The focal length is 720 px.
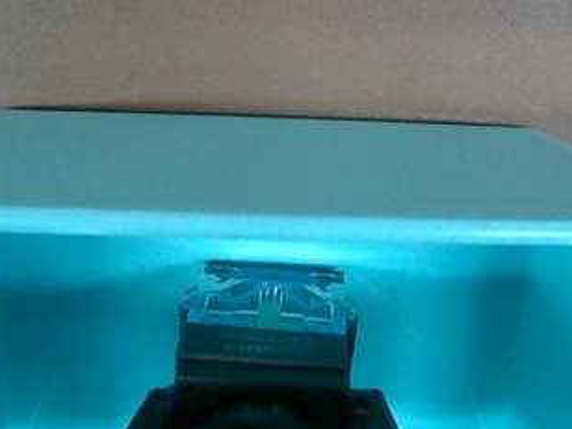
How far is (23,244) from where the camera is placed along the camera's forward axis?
170mm

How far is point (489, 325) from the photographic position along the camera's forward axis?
181 millimetres

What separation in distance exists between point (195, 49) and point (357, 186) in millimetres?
62

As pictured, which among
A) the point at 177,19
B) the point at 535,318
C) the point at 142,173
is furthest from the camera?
the point at 535,318

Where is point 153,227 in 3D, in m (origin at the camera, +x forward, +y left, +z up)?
(0.093, 0.017, -0.002)

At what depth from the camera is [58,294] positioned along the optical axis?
17.5cm

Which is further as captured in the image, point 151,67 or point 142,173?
point 151,67

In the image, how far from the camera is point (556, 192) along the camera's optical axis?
0.110 m

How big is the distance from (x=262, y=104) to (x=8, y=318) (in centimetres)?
8.1

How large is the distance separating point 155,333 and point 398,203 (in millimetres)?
97

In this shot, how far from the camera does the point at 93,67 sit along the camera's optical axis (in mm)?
154

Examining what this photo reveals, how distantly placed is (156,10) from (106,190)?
2.45 inches

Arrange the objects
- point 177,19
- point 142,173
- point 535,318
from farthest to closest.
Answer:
point 535,318
point 177,19
point 142,173

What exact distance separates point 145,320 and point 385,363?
0.199 feet

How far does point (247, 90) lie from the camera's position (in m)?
0.157

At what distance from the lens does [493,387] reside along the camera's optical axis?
18.8 cm

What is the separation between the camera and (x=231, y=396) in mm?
130

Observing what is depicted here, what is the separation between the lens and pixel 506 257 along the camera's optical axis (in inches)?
6.82

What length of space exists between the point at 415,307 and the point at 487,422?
0.132 ft

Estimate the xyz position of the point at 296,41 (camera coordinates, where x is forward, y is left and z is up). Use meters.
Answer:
(0.153, -0.002, 0.037)

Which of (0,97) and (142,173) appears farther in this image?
(0,97)

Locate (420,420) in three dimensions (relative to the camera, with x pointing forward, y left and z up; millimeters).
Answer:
(192, -35, -54)

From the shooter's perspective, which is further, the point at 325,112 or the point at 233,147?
the point at 325,112
